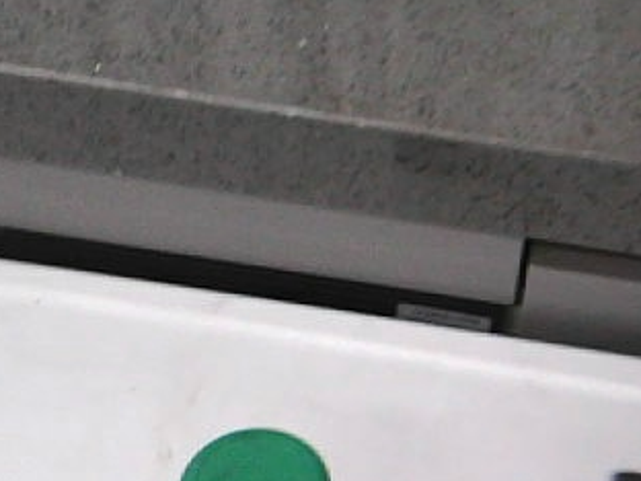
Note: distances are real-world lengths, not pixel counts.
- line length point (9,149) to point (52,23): 0.051 meters
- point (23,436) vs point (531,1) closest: point (23,436)
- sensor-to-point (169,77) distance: 0.372 meters
